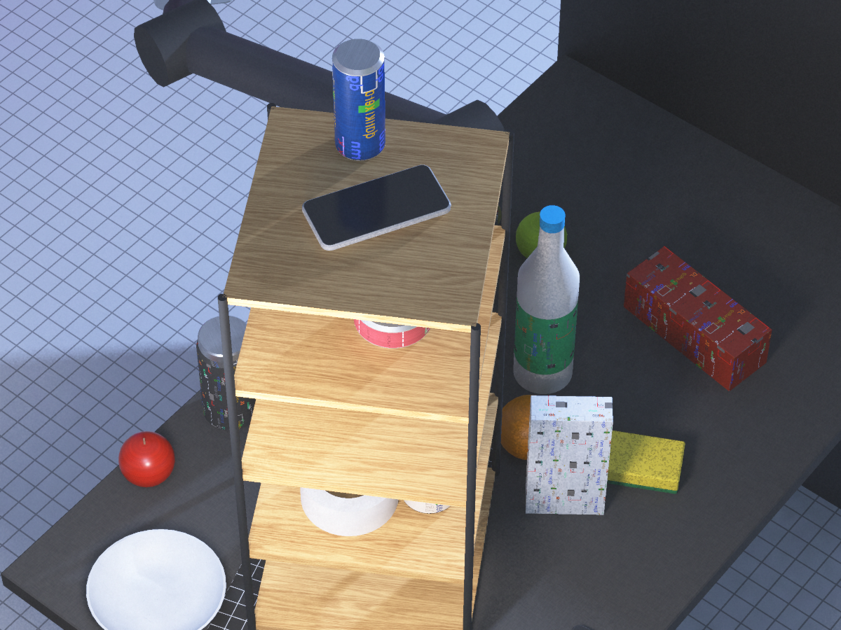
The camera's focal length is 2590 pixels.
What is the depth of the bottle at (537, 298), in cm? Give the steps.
Physical span ≈ 7.5 cm
Edges: (516, 297), (577, 301)
Span in the image = sqrt((577 - 516)^2 + (301 - 297)^2) = 61 px
Distance = focal length * physical span / span in the image = 2590 * 7.5 / 61 = 318.4 cm
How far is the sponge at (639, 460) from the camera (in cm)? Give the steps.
Physical span ≈ 8.8 cm
Edges: (610, 456), (680, 467)
Span in the image = sqrt((680 - 610)^2 + (467 - 456)^2) = 71 px
Distance = focal length * physical span / span in the image = 2590 * 8.8 / 71 = 321.0 cm
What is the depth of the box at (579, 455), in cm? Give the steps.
Physical span ≈ 9.7 cm
Edges: (528, 452), (609, 457)
Span in the image = sqrt((609 - 528)^2 + (457 - 452)^2) = 81 px
Distance = focal length * physical span / span in the image = 2590 * 9.7 / 81 = 310.2 cm
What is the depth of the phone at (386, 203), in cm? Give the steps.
Physical span ≈ 14.4 cm
Edges: (311, 228), (441, 186)
Span in the image = sqrt((441 - 311)^2 + (228 - 186)^2) = 137 px
Distance = focal length * physical span / span in the image = 2590 * 14.4 / 137 = 272.2 cm
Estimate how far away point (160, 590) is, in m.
3.098
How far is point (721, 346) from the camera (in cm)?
325.4
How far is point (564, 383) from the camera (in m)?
3.294
